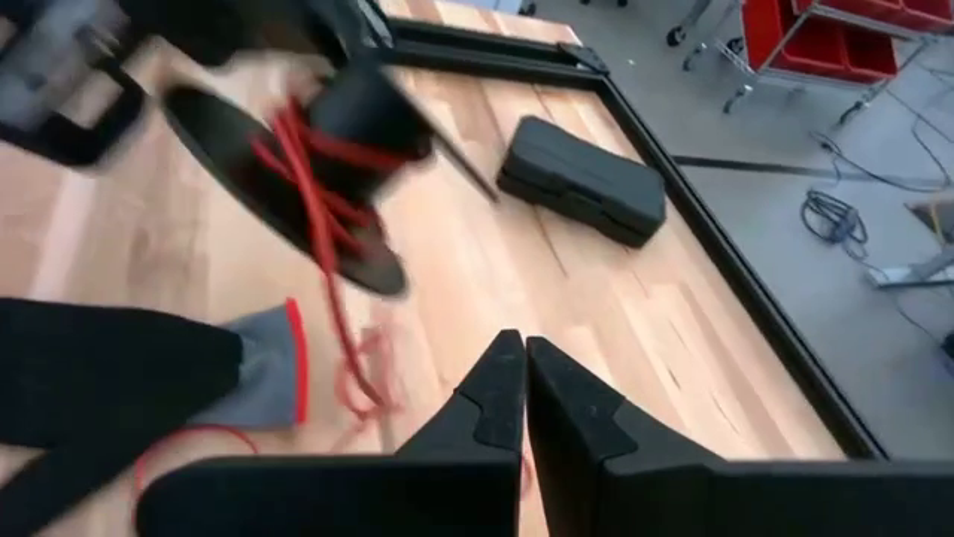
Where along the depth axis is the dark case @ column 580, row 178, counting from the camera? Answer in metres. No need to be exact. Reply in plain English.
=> Looking through the camera, the dark case @ column 580, row 178 is about 0.44m away.
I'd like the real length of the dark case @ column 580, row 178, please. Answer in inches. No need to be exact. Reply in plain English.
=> The overall length of the dark case @ column 580, row 178 works out to 6in.
